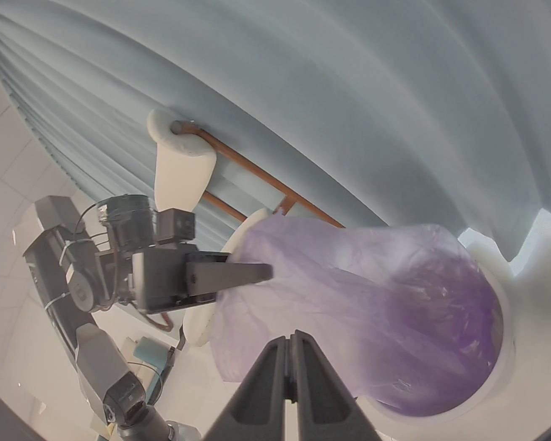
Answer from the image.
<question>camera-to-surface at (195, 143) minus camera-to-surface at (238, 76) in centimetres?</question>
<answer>13.1 cm.</answer>
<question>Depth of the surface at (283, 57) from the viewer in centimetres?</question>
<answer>30.5 cm.</answer>
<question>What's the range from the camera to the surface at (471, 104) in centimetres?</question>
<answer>18.0 cm.</answer>
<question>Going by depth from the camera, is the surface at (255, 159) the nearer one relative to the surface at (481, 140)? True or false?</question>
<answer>False.</answer>
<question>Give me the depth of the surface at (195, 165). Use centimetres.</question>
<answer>56.1 cm.</answer>
